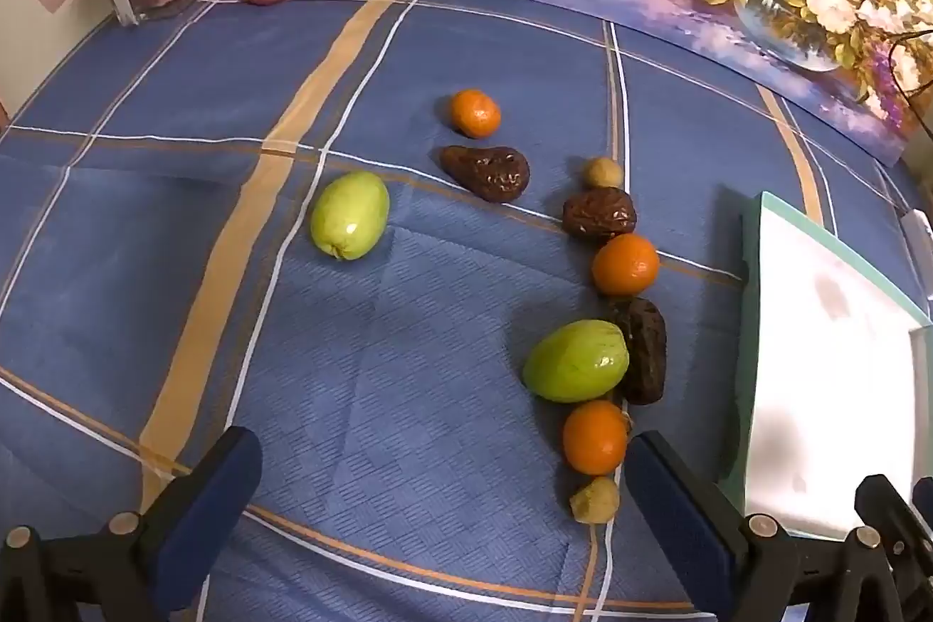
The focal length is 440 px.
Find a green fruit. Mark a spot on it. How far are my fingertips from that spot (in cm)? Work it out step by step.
Where the fingertips would meet: at (437, 414), depth ≈ 13.1 cm
Green fruit: at (576, 364), depth ≈ 18.6 cm
Ahead = object depth − fingertip depth = 18.6 − 13.1 = 5.5 cm
Right of the fingertips ≈ 6.1 cm
Down from the fingertips ≈ -0.6 cm
Straight-line distance = √(ahead² + right² + down²) = √(5.5² + 6.1² + (-0.6)²) = 8.2 cm
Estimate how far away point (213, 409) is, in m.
0.197
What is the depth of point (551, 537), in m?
0.182
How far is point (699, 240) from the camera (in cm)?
25.9
